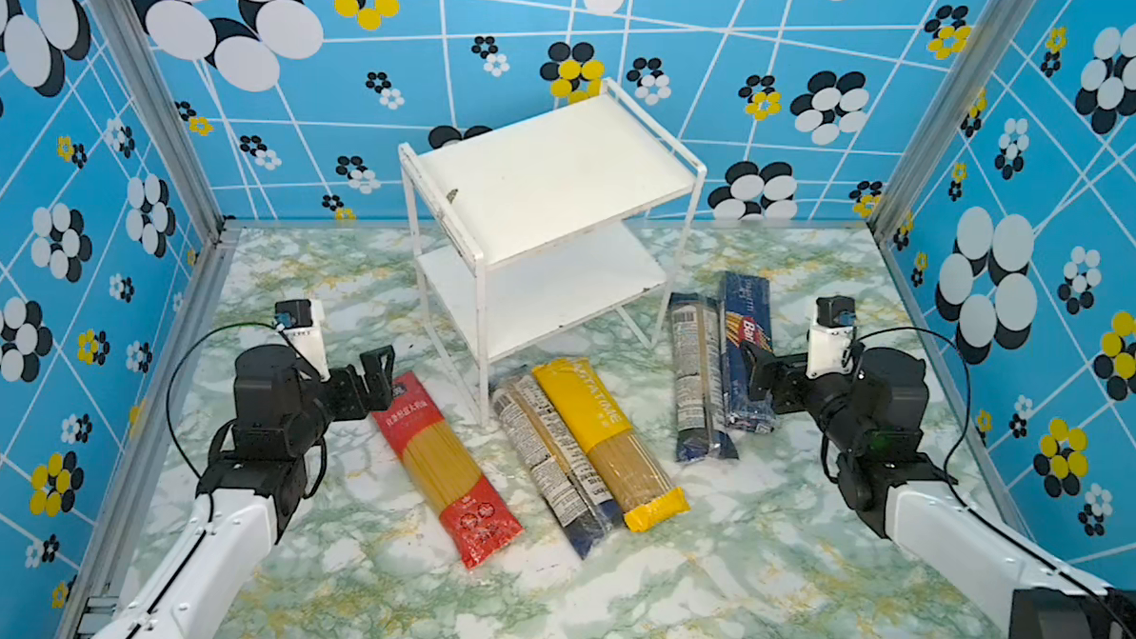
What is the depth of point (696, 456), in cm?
93.4
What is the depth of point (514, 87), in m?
1.062
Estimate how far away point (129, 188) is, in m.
1.023
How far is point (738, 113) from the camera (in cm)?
110.3
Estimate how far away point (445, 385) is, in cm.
102.3
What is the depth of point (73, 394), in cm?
91.4
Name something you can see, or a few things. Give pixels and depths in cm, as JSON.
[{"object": "clear blue spaghetti bag", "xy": [532, 427], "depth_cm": 94.2}, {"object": "clear dark spaghetti bag", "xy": [698, 429], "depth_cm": 93.8}, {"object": "white metal two-tier shelf", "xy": [530, 227], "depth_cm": 76.6}]
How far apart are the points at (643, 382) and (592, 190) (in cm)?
35.4
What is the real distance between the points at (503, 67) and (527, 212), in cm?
36.0
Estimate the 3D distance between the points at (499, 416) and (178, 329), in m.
0.568
